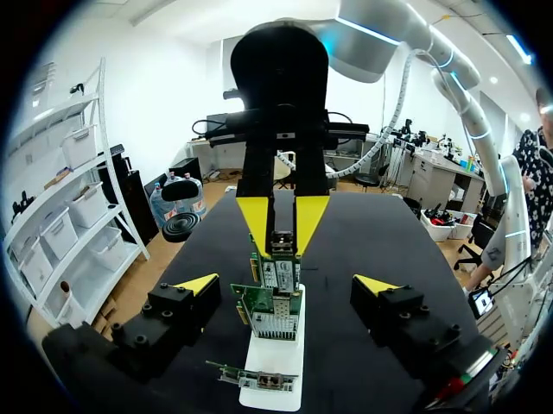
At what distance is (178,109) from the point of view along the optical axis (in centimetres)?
204.1

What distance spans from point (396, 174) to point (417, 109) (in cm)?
126.6

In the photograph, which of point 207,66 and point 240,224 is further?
point 207,66

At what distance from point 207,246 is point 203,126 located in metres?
3.091

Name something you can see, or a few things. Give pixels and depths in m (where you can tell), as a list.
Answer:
- boxy metal network port (282, 305): 0.153 m
- small silver metal optical module (282, 243)

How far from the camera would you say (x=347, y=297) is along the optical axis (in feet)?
0.952

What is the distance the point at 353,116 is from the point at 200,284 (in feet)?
9.985

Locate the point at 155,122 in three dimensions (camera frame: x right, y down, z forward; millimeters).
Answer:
(-1666, -1131, 1687)

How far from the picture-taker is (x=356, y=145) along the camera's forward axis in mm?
2531

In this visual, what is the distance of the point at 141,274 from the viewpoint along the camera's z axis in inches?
44.25

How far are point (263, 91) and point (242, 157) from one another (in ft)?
10.393

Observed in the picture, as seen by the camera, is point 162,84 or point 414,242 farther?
point 162,84

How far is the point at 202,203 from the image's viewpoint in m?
1.892

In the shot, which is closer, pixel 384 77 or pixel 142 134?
pixel 142 134

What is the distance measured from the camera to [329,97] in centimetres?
236.6

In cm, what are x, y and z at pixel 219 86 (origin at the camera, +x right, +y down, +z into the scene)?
(-114.6, -219.2, 250.7)

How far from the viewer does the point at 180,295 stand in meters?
0.065

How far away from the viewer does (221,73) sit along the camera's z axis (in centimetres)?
237.6
